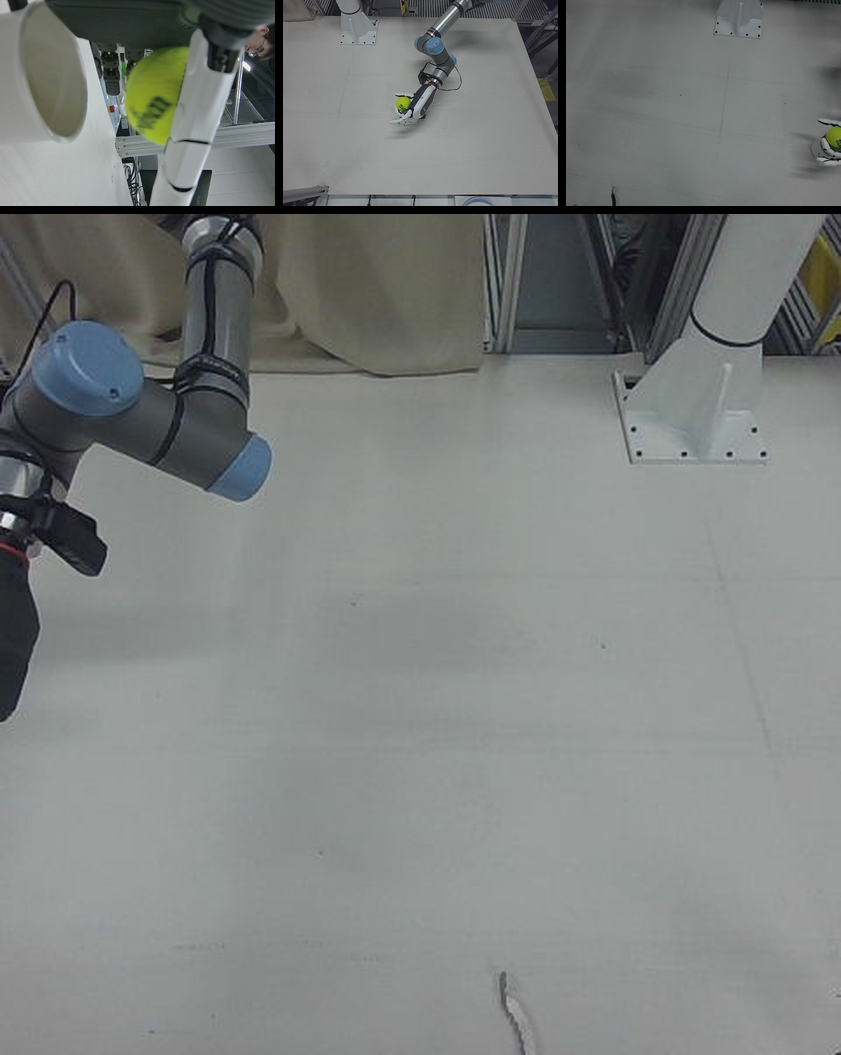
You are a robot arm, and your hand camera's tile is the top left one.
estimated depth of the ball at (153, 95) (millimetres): 107
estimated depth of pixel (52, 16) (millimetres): 152
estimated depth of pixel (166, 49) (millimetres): 104
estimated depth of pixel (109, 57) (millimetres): 155
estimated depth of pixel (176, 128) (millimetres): 87
